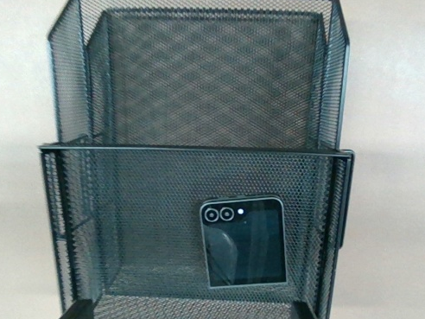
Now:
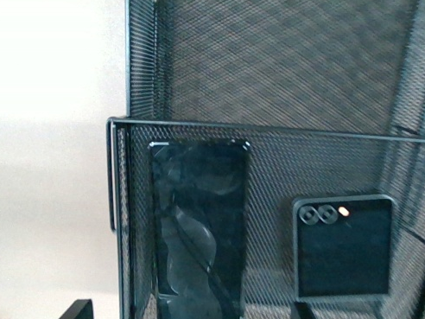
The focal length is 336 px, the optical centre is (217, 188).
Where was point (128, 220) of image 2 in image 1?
[64, 227]
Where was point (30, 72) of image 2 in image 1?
out of view
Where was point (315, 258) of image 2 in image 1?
[220, 253]
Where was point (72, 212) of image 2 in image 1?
[34, 223]
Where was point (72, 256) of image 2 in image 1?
[37, 263]
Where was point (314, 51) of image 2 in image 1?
[232, 73]
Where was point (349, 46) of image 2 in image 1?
[262, 67]
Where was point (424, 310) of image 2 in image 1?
[320, 293]
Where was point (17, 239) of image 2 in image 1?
out of view
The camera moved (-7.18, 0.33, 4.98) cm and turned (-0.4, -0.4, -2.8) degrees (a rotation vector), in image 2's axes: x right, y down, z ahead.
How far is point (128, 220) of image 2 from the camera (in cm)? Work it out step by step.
Match in image 1: (64, 227)
Lens distortion: small
Corrected for the turn = (64, 227) rotated by (0.4, 0.4, 2.8) degrees = (65, 217)
Shift in x = 65 - 128 = -63 px
Pixels from centre = 65 - 217 = -152 px
Depth = (focal length · move right - pixels from centre · move ahead) / shift = (336 · (-7.18) - (-152) · 4.98) / (-63) = (-2412.48 - (-756.96)) / (-63) = -1655.52 / (-63) = 26.3 cm
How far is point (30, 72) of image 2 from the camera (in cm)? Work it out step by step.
Match in image 1: out of view, so can't triangulate
Estimated depth ≈ 36.2 cm
